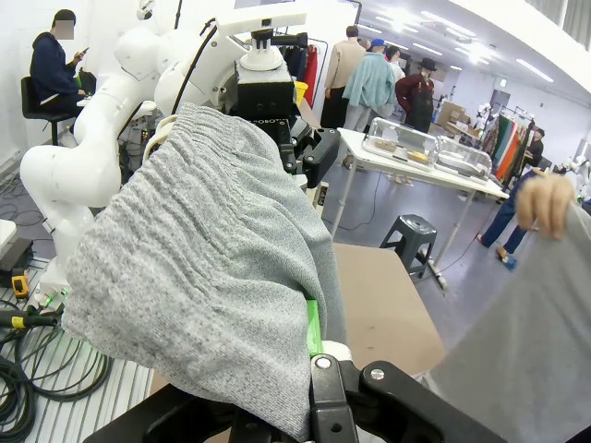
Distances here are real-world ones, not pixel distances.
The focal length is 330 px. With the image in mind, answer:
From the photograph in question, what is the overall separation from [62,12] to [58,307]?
9.387 ft

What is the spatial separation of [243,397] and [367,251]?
0.896 m

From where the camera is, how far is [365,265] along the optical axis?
0.879m

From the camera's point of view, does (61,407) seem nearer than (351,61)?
Yes

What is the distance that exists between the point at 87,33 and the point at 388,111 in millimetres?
3653

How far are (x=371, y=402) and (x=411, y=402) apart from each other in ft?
0.043

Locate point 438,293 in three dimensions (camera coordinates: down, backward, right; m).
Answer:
(0.481, -2.287, 1.050)

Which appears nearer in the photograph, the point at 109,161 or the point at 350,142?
the point at 109,161

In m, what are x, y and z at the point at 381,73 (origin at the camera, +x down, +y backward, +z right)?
(-1.836, -3.574, 1.016)

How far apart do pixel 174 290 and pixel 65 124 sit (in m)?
3.421

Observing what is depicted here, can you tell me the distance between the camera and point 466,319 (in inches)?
82.07

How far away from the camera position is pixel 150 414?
0.227 ft

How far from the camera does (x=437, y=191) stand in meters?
3.969

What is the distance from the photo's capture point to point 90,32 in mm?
2764

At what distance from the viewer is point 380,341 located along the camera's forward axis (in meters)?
0.655

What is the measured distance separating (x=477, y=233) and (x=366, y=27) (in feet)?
12.474

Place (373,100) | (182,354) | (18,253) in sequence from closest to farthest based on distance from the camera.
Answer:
1. (182,354)
2. (18,253)
3. (373,100)

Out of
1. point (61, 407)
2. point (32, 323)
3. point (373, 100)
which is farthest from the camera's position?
point (373, 100)

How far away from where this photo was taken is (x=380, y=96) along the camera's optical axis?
11.750 feet

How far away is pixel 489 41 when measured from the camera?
12.215 ft

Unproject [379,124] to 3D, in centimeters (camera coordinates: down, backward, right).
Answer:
(-61.3, -185.6, 48.8)

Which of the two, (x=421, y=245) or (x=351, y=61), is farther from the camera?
(x=351, y=61)

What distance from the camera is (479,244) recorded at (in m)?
3.136
